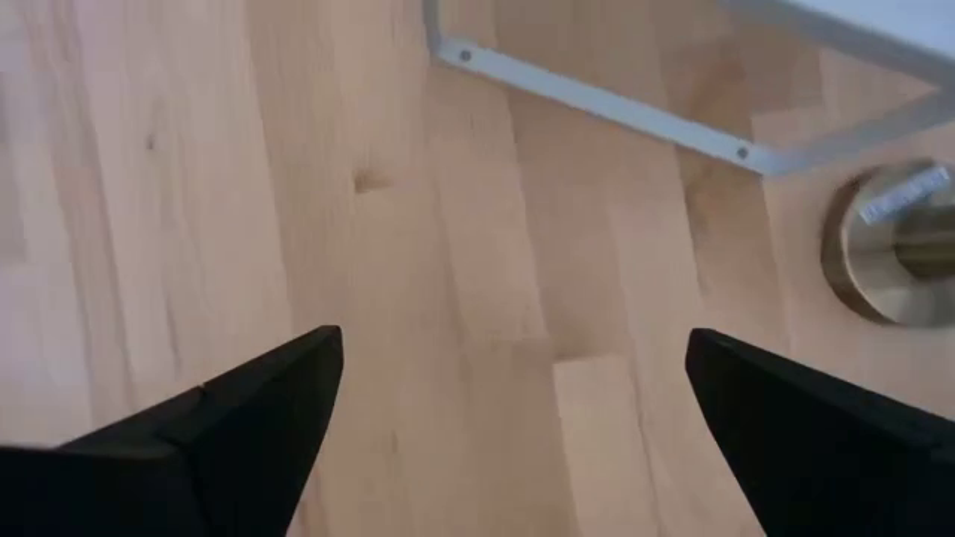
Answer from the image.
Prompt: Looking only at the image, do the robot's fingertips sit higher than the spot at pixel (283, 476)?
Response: yes

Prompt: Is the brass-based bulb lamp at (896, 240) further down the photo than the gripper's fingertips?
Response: no

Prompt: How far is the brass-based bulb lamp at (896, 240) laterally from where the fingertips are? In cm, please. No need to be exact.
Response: 22 cm right

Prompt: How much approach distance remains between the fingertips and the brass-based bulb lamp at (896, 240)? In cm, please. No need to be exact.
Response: 16 cm

